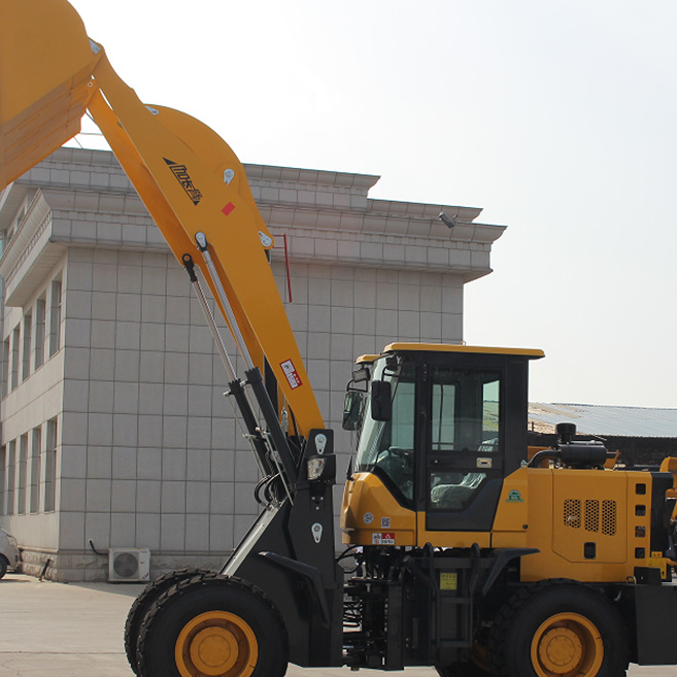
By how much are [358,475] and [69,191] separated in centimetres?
1782

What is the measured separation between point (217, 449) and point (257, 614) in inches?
704

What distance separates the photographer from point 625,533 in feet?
34.7

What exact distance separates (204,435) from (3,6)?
18.0m

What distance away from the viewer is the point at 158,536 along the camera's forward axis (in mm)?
26240

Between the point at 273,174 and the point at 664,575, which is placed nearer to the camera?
the point at 664,575

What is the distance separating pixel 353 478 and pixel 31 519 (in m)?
21.8

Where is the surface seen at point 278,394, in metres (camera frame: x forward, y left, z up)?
(10.42, 0.56, -0.52)

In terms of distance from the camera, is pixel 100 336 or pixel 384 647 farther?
pixel 100 336

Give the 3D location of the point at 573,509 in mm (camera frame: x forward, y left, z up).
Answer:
(10493, -2208, -1608)

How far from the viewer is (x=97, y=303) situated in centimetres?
2672

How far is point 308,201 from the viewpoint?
28.6 metres

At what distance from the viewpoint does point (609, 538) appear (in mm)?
10550

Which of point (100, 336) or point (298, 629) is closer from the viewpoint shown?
point (298, 629)

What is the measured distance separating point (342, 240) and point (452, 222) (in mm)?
2848

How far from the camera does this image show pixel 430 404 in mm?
10139

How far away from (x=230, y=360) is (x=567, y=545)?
374 centimetres

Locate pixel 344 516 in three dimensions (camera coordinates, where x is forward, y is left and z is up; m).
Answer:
(10.51, -0.06, -1.68)

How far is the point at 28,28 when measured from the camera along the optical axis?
9605 mm

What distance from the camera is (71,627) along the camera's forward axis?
16.8 meters

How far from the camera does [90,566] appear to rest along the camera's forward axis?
85.0 ft
